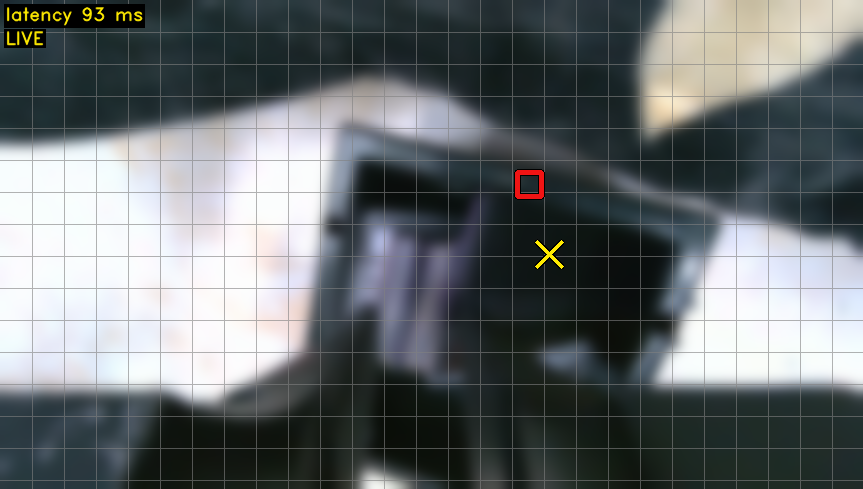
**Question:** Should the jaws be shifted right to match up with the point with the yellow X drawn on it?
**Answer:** yes

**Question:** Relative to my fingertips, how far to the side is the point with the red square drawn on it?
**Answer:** right: 3.4 centimeters

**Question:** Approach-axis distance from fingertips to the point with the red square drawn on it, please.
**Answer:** 2.2 centimeters

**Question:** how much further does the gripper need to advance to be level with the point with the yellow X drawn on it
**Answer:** 2.2 centimeters

